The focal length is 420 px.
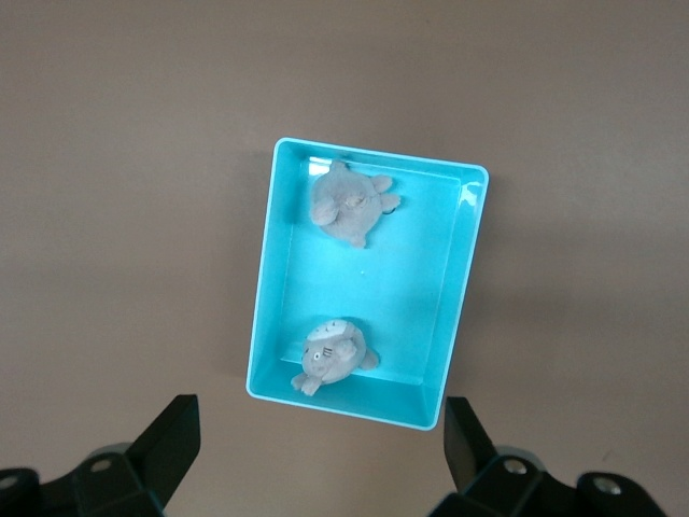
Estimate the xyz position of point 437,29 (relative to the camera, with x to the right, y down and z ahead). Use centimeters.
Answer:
(11.5, -29.8, 52.9)

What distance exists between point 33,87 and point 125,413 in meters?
0.498

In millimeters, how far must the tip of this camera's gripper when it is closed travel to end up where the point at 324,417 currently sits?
495

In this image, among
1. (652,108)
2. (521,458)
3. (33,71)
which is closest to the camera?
(521,458)

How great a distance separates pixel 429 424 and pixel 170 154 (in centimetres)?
50.1

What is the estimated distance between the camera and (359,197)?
525 millimetres

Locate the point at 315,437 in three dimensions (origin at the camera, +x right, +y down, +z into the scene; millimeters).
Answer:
(-49, 267, 635)

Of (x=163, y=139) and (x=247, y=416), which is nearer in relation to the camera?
(x=163, y=139)

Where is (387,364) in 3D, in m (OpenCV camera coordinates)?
(0.057, 0.148, 0.608)

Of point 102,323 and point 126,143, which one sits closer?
point 126,143

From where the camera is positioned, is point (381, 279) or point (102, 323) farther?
point (102, 323)

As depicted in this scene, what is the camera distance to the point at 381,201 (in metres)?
0.550

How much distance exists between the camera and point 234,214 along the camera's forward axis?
0.590 m

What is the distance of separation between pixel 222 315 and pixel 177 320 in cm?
7.1

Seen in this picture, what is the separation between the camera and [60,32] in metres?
0.569

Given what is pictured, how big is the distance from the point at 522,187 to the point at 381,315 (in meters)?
0.257

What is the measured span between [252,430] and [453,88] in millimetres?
571

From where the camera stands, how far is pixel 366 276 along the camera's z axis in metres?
0.589

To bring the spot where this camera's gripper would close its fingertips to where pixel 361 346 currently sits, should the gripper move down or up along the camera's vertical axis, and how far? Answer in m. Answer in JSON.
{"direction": "down", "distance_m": 0.050}

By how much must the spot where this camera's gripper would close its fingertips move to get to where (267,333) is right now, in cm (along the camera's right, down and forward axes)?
(-9.7, 3.2, 39.4)

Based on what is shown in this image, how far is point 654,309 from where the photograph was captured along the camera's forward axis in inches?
22.07

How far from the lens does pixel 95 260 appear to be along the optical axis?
61.8cm

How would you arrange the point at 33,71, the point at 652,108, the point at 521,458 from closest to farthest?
1. the point at 521,458
2. the point at 652,108
3. the point at 33,71

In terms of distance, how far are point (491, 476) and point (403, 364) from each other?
20.20 inches

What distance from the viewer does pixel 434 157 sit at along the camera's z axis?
1.818 ft

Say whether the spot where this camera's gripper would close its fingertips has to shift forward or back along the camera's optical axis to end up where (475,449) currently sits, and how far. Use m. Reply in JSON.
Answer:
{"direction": "back", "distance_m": 0.048}

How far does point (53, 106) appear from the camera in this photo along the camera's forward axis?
58.6cm
